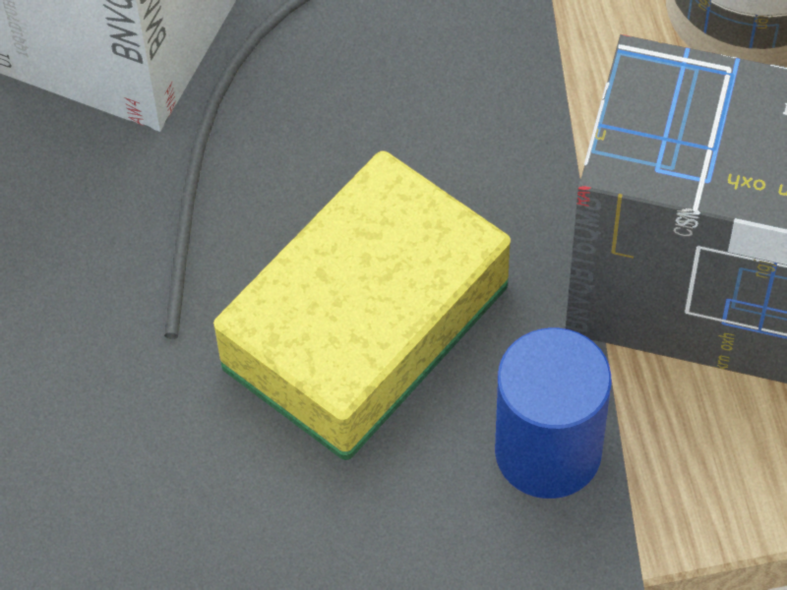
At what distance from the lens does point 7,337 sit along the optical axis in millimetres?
874

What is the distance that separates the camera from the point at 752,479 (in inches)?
33.15

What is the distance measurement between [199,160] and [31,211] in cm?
6.5

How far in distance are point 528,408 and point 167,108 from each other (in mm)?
207

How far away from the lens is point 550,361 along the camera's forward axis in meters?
0.802

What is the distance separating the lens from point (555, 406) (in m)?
0.793

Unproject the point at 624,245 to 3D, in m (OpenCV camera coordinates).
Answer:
(0.077, -0.017, 0.807)

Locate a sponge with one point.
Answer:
[363, 304]

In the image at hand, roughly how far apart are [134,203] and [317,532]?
15.1cm

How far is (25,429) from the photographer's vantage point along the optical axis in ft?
2.808

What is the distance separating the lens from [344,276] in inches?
33.23

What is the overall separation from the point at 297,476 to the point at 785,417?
17.3 centimetres

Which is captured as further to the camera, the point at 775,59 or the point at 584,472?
the point at 775,59

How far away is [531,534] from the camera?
833 millimetres

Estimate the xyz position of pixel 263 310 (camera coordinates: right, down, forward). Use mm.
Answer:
(-45, 5, 838)

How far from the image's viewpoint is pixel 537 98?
921 mm

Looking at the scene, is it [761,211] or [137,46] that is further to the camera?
[137,46]

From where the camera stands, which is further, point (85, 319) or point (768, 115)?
point (85, 319)
